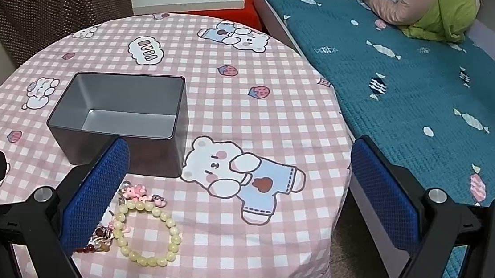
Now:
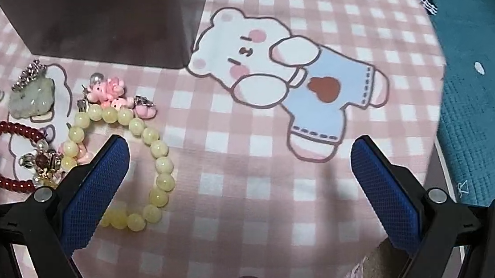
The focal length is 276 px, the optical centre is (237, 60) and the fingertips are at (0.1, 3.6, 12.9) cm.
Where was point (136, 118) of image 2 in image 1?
[155, 207]
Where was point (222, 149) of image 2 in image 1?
[205, 221]
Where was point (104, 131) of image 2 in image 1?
[135, 214]
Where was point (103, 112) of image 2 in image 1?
[136, 204]
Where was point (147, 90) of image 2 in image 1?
[159, 190]
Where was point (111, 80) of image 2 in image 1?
[137, 186]
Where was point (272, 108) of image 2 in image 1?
[231, 198]
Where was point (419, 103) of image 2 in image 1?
[327, 186]
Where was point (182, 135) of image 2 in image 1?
[182, 214]
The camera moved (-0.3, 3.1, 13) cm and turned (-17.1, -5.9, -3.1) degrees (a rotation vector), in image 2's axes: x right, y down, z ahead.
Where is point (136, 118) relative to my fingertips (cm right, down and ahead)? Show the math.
Same point in image 1: (155, 207)
Lens distortion: too large to triangulate
Depth by eye ≈ 14.7 cm
Right of the camera ≈ -5.8 cm
Down from the camera ≈ 3.3 cm
Offset = (right, down, depth) - fingertips = (-5.8, 3.3, 14.7) - (0.1, 3.6, 12.9) = (-5.9, -0.3, 1.8) cm
Between the fingers? no
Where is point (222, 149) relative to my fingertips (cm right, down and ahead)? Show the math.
Same point in image 1: (205, 221)
Lens distortion: too large to triangulate
Depth by eye ≈ 14.4 cm
Right of the camera ≈ -0.8 cm
Down from the camera ≈ 4.8 cm
Offset = (right, down, depth) - fingertips = (-0.8, 4.8, 14.4) - (0.1, 3.6, 12.9) = (-0.9, 1.2, 1.5) cm
Between the fingers? maybe
